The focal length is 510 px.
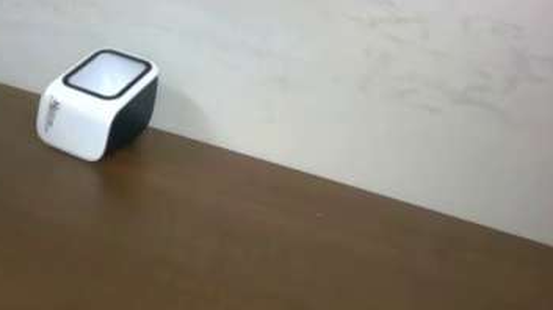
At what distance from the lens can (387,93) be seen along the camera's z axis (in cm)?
58.6

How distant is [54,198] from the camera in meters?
0.43

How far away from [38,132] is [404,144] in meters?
0.41

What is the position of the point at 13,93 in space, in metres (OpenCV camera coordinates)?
(-0.340, -0.082, 0.624)

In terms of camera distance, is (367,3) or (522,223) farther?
(522,223)

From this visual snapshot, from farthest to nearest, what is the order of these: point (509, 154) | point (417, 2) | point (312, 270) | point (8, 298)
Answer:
point (509, 154) > point (417, 2) > point (312, 270) > point (8, 298)

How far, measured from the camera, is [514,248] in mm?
591

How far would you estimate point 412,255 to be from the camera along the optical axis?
1.678 feet

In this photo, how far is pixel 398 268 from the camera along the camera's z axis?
1.592 feet

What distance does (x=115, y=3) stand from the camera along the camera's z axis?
59.3 cm

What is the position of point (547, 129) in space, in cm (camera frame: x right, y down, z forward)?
(27.5, -2.4, 57.5)

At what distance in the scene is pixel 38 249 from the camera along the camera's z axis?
36.4cm

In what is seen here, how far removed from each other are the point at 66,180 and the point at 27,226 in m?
0.09

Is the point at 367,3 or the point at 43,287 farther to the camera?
the point at 367,3

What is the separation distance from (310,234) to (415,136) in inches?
7.16

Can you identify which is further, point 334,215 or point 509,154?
point 509,154

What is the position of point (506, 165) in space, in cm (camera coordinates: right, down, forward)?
(24.6, 1.3, 59.5)

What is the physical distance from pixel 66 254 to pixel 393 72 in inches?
15.21

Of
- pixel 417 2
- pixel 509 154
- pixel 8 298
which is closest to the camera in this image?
pixel 8 298

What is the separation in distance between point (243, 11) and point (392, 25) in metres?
0.16

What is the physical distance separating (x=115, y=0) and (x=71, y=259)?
0.35 m

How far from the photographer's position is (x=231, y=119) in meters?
0.62

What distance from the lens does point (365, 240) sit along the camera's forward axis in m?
0.52
